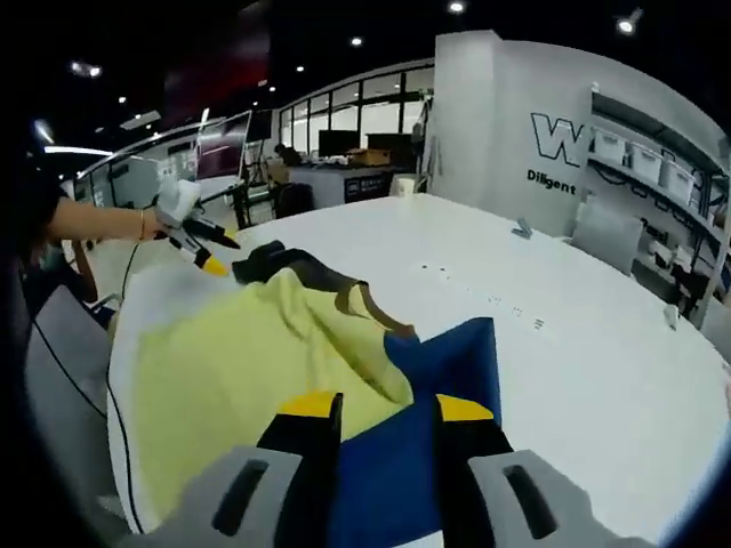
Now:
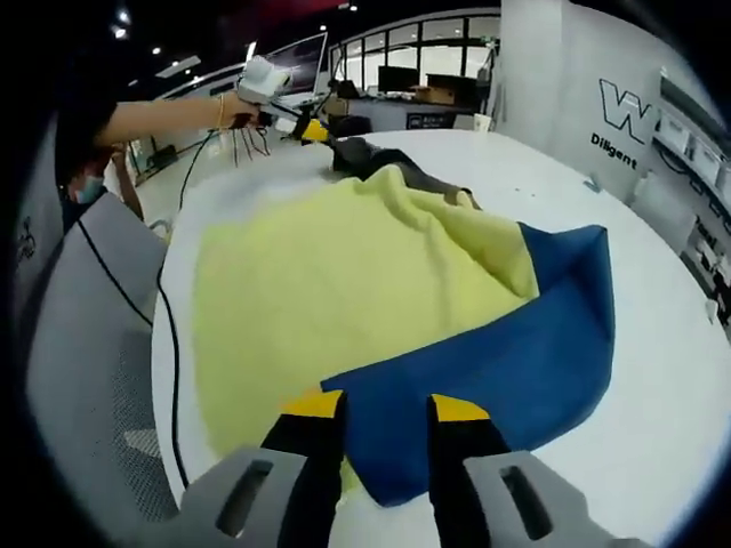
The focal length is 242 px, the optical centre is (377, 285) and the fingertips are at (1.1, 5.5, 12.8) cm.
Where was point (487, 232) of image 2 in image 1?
[358, 344]
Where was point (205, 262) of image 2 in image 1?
[141, 359]
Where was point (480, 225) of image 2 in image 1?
[353, 336]
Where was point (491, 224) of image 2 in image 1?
[362, 337]
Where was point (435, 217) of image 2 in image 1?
[317, 326]
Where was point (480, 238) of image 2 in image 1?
[354, 348]
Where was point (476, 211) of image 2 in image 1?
[358, 315]
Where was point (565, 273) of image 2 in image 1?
[442, 375]
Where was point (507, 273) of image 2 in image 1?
[380, 382]
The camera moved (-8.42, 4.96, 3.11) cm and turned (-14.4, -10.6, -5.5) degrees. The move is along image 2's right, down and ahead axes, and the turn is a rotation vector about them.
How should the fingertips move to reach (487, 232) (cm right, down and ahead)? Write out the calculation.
Same point in image 1: (358, 344)
Lens distortion: too large to triangulate
Depth by eye ≈ 21.8 cm
Right of the camera ≈ 10.8 cm
Down from the camera ≈ -5.2 cm
Offset = (right, down, depth) − fingertips = (10.8, -5.2, 21.8) − (1.1, 5.5, 12.8) = (9.7, -10.7, 9.0) cm
Between the fingers? no
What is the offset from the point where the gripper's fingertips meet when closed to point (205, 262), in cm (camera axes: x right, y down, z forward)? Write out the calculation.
Same point in image 1: (141, 359)
Lens distortion: too large to triangulate
Depth by eye ≈ 24.2 cm
Right of the camera ≈ -21.3 cm
Down from the camera ≈ -2.9 cm
Offset = (right, down, depth) − fingertips = (-21.3, -2.9, 24.2) − (1.1, 5.5, 12.8) = (-22.4, -8.4, 11.4) cm
Between the fingers? no
